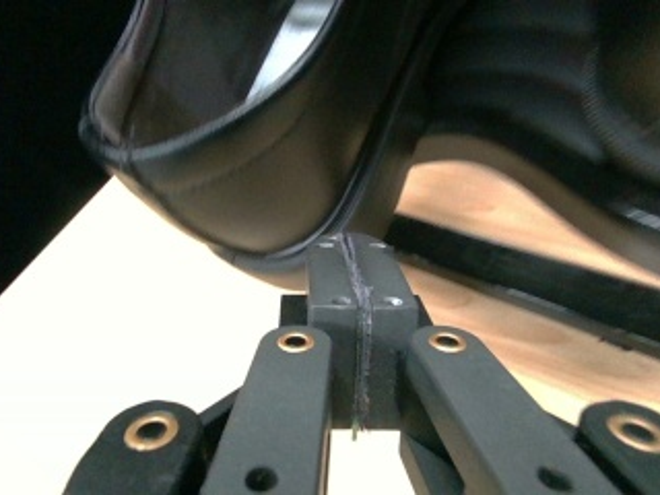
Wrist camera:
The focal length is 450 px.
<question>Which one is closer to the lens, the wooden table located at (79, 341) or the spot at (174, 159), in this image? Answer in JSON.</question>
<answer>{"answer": "spot at (174, 159)"}</answer>
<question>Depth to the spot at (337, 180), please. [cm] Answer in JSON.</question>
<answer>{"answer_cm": 15.6}</answer>
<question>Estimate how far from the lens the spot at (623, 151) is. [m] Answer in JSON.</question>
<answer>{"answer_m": 0.137}</answer>
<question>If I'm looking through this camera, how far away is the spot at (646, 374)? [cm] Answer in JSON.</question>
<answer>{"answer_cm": 20.3}</answer>
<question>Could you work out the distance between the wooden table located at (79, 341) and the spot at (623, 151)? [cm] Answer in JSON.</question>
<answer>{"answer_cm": 38.6}</answer>
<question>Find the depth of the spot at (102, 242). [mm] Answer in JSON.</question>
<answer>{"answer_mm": 431}</answer>
